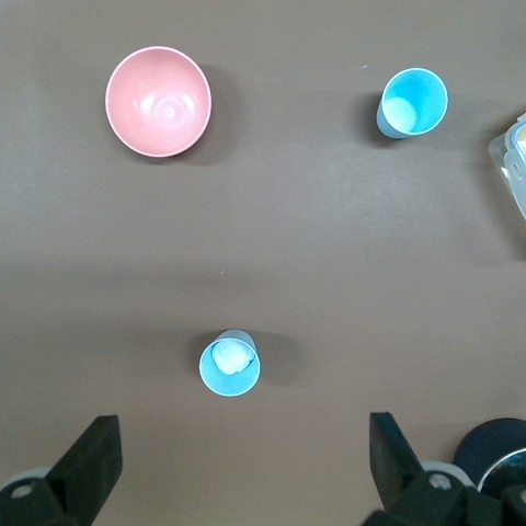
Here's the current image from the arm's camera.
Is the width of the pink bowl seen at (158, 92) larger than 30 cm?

no

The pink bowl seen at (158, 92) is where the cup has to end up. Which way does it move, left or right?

left

